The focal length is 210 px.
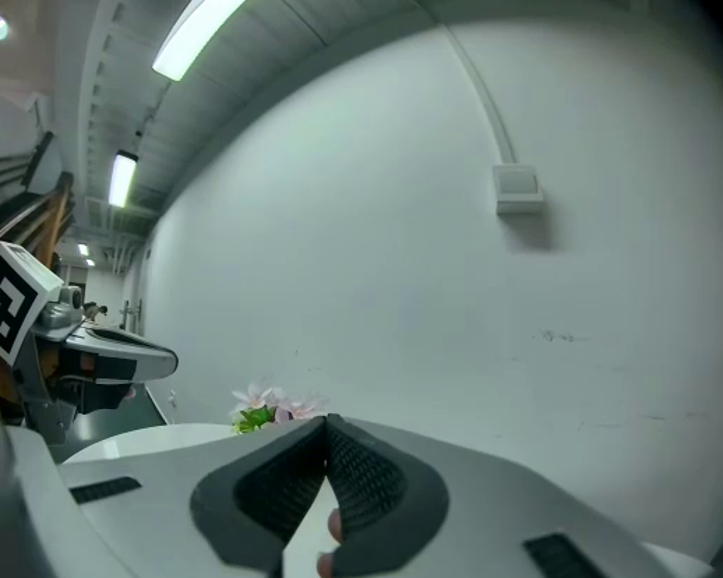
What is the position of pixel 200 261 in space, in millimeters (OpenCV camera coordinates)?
(-889, -174, 979)

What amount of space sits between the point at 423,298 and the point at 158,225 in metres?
3.17

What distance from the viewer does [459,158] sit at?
1.413 ft

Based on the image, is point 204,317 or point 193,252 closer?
point 204,317

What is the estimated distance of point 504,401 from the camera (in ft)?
1.04

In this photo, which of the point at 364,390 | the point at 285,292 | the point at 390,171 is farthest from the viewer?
the point at 285,292

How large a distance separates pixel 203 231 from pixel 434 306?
4.255 feet

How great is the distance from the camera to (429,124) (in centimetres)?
47.8

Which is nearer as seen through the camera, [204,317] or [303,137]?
[303,137]

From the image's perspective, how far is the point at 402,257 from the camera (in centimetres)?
45.6

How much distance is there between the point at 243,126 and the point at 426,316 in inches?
59.88

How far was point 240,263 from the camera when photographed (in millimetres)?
754

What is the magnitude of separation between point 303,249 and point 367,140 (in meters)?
0.37

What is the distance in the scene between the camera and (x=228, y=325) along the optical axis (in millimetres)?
735

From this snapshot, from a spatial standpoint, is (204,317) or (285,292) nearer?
(285,292)

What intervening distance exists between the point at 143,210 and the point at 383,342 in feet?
11.00

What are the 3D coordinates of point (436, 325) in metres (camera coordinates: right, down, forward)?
(0.145, 0.069, 0.400)

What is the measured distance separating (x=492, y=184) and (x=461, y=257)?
170mm

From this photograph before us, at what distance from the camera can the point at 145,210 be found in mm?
1846

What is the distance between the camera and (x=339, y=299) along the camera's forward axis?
51.1cm

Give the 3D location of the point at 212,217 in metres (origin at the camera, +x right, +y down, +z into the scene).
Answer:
(-0.808, -0.424, 0.984)

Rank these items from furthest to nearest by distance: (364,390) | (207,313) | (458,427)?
(207,313) → (364,390) → (458,427)

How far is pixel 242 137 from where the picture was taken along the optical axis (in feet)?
3.31
